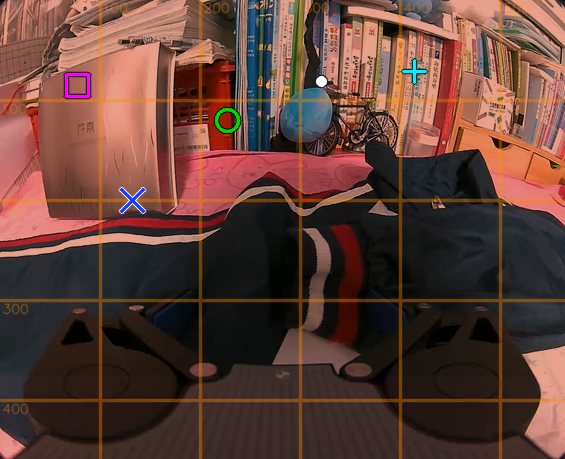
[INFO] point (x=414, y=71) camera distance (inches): 13.0
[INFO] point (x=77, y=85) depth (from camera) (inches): 6.4
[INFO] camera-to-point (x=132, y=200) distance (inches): 8.2
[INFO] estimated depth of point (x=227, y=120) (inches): 12.6
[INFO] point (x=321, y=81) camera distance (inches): 13.0
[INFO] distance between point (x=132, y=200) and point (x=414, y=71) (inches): 17.0
